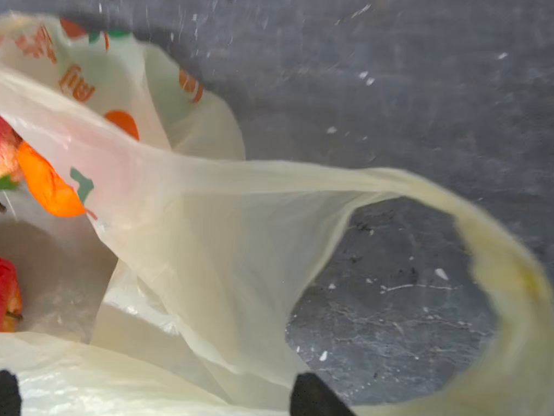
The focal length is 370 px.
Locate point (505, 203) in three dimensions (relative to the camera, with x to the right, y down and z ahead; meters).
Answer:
(0.158, -0.006, 0.340)

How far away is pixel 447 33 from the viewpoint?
1.176 ft

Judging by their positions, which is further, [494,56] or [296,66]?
[494,56]

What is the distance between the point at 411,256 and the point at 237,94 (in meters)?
0.17

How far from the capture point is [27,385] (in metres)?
0.15

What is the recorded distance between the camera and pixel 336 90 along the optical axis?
32.7cm

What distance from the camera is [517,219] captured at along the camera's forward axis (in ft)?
1.11

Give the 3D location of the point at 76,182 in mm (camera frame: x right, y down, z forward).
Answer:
(-104, -12, 173)

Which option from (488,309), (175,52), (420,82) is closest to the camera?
(175,52)

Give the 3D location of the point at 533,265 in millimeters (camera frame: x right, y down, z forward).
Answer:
(167, 35, 328)

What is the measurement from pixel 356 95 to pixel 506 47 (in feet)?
0.42

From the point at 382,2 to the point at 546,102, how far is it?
0.14 meters

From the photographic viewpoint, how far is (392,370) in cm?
29.8

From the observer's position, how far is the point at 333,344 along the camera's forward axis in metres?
0.29

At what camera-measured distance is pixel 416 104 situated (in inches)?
13.39

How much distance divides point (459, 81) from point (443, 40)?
36 mm

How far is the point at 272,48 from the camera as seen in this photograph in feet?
1.05

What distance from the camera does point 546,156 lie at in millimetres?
355

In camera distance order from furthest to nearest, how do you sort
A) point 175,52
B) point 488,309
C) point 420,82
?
point 420,82 → point 488,309 → point 175,52

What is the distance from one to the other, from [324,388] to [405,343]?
0.23m

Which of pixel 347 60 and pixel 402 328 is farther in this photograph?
pixel 347 60

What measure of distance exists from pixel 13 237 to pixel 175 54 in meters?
0.20
